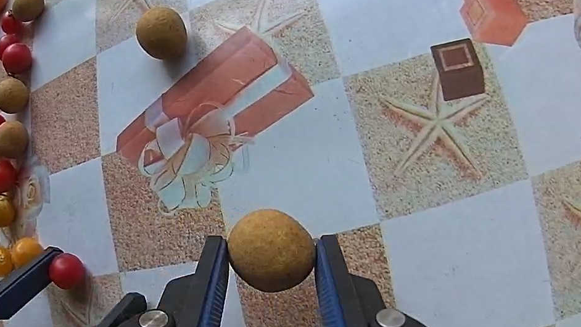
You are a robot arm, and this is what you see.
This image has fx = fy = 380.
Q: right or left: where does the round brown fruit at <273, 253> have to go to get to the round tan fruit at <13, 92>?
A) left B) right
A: A
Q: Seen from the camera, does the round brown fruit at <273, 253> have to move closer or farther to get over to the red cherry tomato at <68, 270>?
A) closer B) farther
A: B
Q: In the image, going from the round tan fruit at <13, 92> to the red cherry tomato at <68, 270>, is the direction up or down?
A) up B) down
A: B
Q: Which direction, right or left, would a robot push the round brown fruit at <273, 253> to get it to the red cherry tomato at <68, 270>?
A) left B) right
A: A
